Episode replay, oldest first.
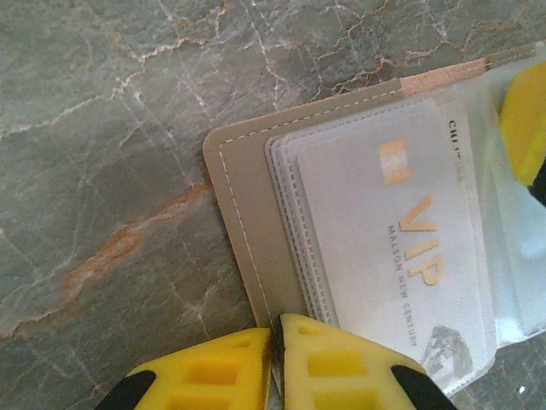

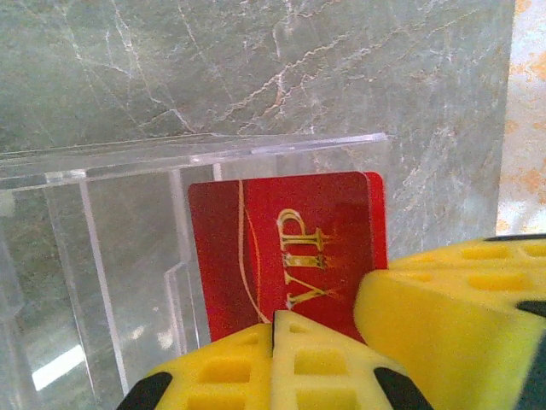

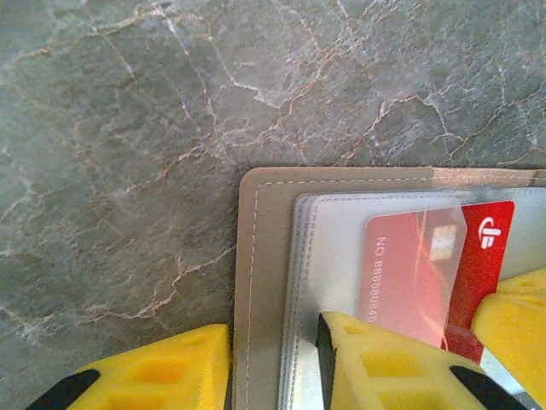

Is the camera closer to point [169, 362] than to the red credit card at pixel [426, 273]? yes
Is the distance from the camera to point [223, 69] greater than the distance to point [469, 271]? no
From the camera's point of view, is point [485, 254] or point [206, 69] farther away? point [485, 254]
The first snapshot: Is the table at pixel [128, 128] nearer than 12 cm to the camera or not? yes
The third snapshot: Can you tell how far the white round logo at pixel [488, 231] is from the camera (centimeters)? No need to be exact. 10
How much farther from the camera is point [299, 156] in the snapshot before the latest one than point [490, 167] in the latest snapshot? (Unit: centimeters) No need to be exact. 6
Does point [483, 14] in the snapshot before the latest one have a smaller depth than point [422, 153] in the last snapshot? no
